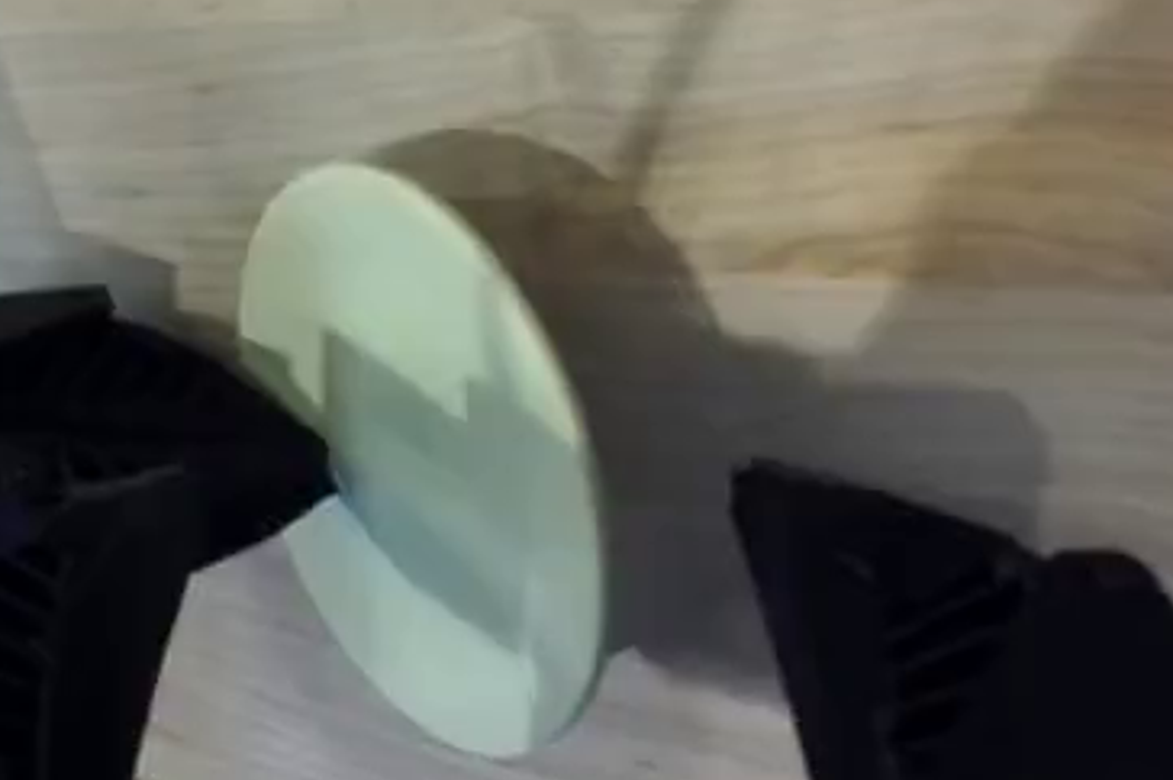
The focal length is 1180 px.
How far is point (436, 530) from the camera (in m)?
0.23
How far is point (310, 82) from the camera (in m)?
0.24
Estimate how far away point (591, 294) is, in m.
0.22
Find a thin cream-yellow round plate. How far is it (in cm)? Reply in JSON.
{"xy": [394, 343], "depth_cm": 21.9}
